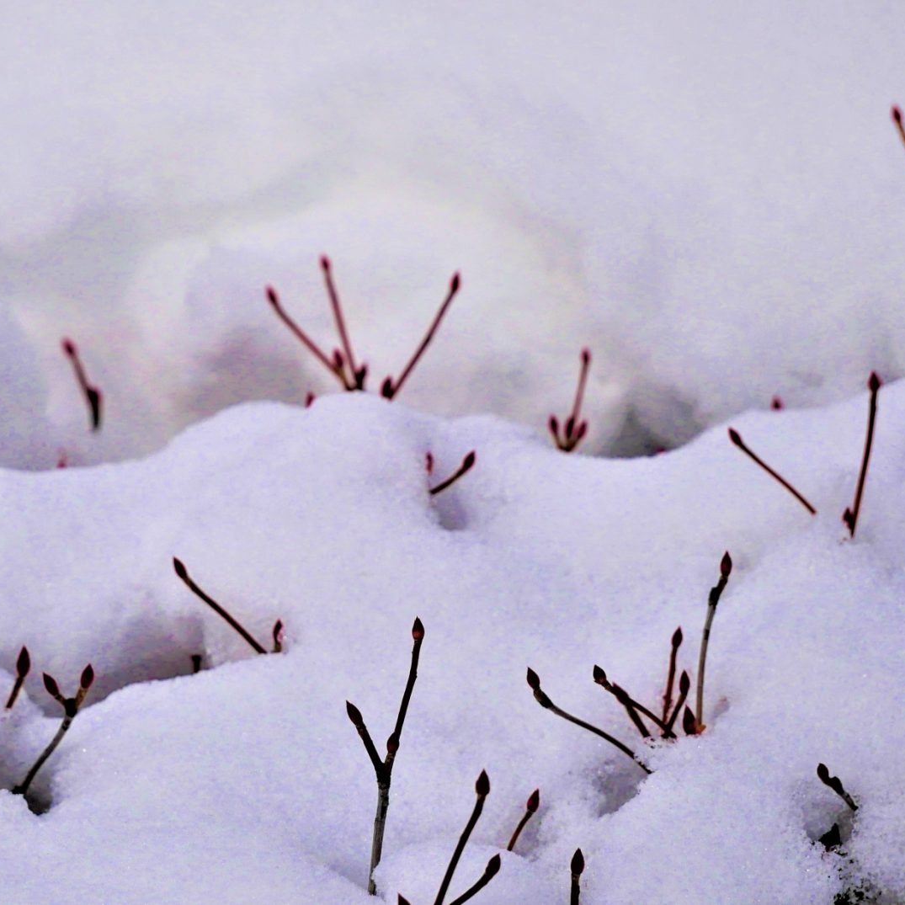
depth of the dark brown twig located at [391, 750]
Answer in mm. Leave out the unit.

716

Check if the plant stem located at [216, 605] is closer to camera than the spot at pixel [321, 162]. Reply YES or NO.

YES.

What's the z-distance of the bare twig located at [705, 636] from the camera, in mm? Leave out the unit.

786

Find the distance between the spot at pixel [479, 692] and the camera. Answer in mm. Leave out the unit.

832

distance from camera to the spot at pixel [253, 561], in mm? Leave out the unit.

902

Estimate how far from the lens the spot at pixel [481, 322] is. Answer in mm. Leave out the unit.

1198

Quick check: how far is the dark brown twig located at [391, 750] from the bare twig located at [705, 636], in mm? Leave out the unit.

164

Please determine how far apart the spot at pixel [479, 692] and the plant stem located at [216, 605] are. Answer in mm. Leave out the unit.

134

